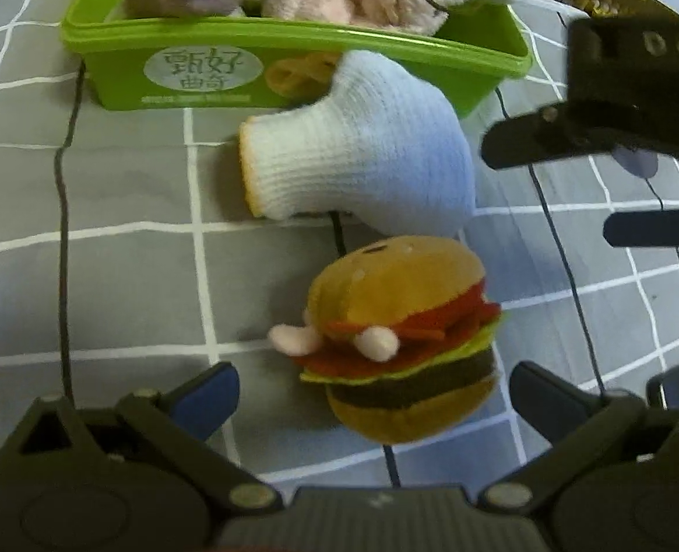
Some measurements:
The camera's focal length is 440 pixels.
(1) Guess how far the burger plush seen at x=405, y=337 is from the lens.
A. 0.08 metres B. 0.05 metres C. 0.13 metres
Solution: C
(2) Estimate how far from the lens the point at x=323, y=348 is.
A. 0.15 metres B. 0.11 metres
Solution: A
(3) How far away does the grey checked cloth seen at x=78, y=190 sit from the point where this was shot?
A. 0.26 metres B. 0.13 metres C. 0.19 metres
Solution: C
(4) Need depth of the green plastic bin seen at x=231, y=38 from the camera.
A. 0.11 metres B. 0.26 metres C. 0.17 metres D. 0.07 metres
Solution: C
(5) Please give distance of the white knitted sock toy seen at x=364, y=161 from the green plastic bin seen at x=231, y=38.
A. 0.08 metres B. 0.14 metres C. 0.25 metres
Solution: A
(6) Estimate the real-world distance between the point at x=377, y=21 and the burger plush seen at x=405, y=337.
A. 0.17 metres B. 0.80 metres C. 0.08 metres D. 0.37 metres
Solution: A
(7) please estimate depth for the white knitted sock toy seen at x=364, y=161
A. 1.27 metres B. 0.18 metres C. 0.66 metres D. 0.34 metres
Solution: B
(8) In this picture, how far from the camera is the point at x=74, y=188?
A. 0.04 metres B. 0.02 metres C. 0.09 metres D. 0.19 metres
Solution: D
